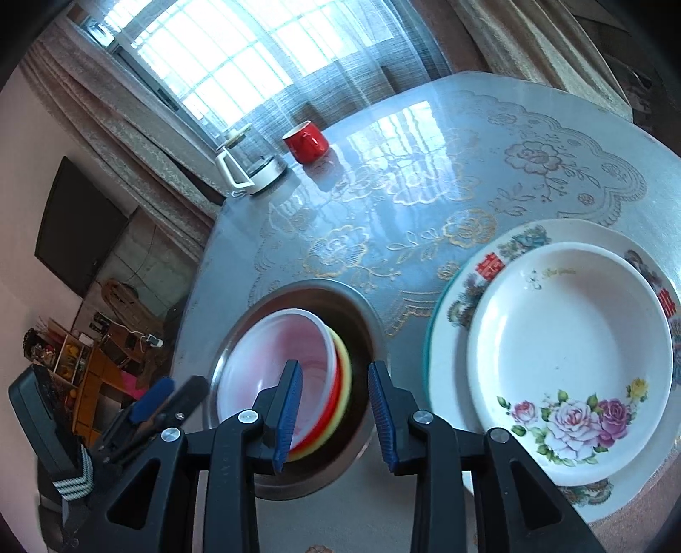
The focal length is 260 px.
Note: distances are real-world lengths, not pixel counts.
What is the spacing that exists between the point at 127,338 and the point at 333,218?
2.105 meters

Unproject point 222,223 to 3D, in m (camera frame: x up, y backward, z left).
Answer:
(0.201, -0.652, 0.310)

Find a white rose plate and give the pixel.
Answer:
(570, 353)

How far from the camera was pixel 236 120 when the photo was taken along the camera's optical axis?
107.1 centimetres

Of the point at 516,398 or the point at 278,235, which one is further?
the point at 278,235

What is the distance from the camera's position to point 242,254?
458 millimetres

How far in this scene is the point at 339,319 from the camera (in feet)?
0.644

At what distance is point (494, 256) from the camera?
0.158 m

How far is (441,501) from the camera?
43 mm

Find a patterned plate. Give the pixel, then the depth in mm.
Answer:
[468, 293], 156 mm

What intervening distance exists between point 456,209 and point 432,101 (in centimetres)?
44.9

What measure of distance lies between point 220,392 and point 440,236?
252 millimetres

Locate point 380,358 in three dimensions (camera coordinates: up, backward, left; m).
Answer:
(-0.036, -0.147, -0.026)

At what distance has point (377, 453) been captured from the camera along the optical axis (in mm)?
161

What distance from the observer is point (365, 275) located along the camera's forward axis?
0.267 m

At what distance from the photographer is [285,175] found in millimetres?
601

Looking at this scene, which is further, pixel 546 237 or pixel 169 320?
pixel 169 320

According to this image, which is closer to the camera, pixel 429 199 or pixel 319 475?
pixel 319 475

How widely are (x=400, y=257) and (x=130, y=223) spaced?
1.524 m

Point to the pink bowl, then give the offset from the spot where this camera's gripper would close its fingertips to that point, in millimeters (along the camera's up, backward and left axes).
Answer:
(273, 357), offset (-15, -84, 54)
